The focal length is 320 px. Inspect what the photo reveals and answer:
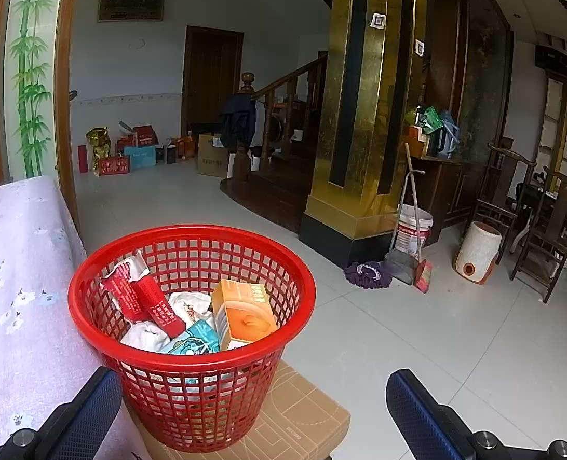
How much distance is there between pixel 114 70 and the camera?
354.4 centimetres

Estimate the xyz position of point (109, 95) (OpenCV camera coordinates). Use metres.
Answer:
(-2.304, -1.950, 3.645)

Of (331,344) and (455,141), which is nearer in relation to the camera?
(331,344)

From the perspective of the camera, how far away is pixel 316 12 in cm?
473.7

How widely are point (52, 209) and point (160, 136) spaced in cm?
434.4

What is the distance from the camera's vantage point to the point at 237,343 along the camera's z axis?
0.772 ft

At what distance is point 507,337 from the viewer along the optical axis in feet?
4.943

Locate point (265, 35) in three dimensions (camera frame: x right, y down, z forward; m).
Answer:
(-0.214, -3.308, 4.639)

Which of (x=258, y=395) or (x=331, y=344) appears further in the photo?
(x=331, y=344)

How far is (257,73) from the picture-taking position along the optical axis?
15.889 ft

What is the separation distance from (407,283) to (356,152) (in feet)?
2.894

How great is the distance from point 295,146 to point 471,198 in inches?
84.19

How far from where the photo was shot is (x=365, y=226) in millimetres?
1945

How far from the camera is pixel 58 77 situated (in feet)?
2.456

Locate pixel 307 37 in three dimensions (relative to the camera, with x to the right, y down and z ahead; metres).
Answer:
(0.491, -3.464, 4.933)

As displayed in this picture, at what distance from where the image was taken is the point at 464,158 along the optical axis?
3.255 metres

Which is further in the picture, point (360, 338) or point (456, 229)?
point (456, 229)

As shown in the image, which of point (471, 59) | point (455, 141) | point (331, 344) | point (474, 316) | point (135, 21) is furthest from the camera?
point (135, 21)

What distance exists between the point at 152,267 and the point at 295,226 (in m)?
2.099

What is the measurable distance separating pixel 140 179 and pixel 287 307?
3.612 meters

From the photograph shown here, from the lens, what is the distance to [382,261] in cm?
211.8

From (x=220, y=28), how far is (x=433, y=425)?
532.2 centimetres

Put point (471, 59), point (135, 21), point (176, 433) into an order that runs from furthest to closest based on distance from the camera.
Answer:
point (135, 21) > point (471, 59) > point (176, 433)
